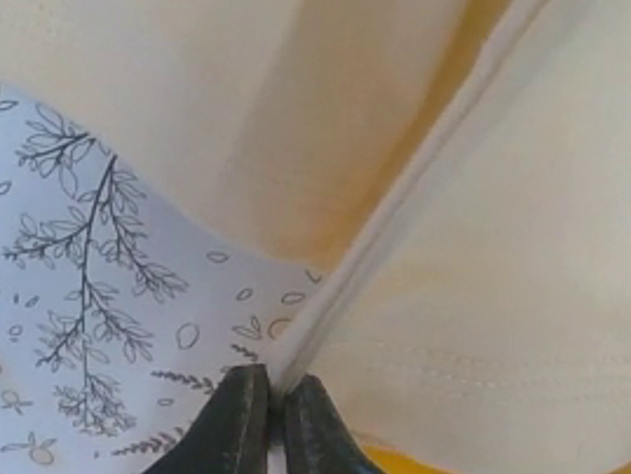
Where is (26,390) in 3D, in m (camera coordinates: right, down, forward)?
(-0.086, 0.046, 0.268)

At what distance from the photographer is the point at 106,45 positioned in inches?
6.87

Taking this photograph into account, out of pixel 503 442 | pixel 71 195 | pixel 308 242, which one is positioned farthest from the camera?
pixel 71 195

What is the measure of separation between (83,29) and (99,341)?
0.102 m

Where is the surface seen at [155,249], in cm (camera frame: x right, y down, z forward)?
(-3.9, 0.3, 22.5)

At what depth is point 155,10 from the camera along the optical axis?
0.169m

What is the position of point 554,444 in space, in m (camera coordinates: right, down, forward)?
(0.045, 0.039, 0.171)

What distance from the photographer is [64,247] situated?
0.230 metres

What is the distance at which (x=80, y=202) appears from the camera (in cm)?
22.0

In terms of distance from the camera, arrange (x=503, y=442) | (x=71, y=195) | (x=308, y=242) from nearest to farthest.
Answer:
(x=503, y=442), (x=308, y=242), (x=71, y=195)

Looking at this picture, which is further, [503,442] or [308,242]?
[308,242]

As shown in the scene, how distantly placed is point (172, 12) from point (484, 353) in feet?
0.276

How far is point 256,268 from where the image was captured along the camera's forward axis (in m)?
0.223

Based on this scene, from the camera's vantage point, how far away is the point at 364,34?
0.172m

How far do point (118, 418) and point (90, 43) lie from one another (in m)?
0.131

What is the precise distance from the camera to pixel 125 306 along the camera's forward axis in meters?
0.239

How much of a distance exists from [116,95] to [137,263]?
0.061m

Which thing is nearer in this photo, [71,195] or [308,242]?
[308,242]

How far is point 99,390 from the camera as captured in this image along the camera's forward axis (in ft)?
0.861

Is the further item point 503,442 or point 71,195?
point 71,195

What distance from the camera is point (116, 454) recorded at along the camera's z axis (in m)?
0.281

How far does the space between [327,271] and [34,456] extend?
5.55 inches

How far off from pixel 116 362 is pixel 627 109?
151 mm
